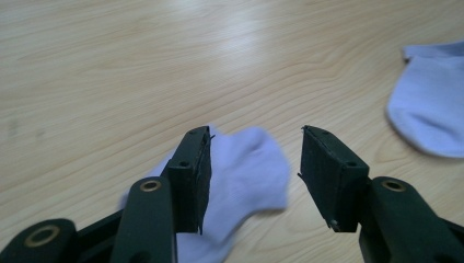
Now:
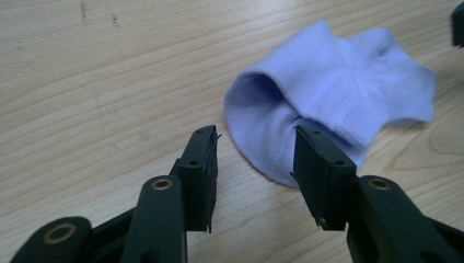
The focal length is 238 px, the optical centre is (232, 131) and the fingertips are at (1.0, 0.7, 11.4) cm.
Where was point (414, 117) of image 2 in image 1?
[269, 208]
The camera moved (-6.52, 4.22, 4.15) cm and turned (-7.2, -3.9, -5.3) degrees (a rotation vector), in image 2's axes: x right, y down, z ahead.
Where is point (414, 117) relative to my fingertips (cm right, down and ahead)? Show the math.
In image 1: (269, 208)
Lens distortion: small
Without the rotation = (269, 208) rotated by (7.2, 3.9, 5.3) degrees = (278, 181)
Parallax in x = 278 - 414 = -136 px
Pixels from centre = 278 - 232 = 46 px
Depth = (focal length * move right - pixels from centre * move ahead) / parallax = (238 * (-6.52) - 46 * 4.15) / (-136) = (-1551.76 - 190.9) / (-136) = -1742.66 / (-136) = 12.8 cm
Right of the camera = (x - centre x) * depth / focal length = (414 - 232) * 12.8 / 238 = 9.8 cm
Down from the camera = (y - centre y) * depth / focal length = (117 - 131) * 12.8 / 238 = -0.8 cm
Offset = (right, down, depth) - fingertips = (9.8, -0.8, 12.8) - (1.0, 0.7, 11.4) = (8.8, -1.5, 1.4) cm
Between the fingers? no
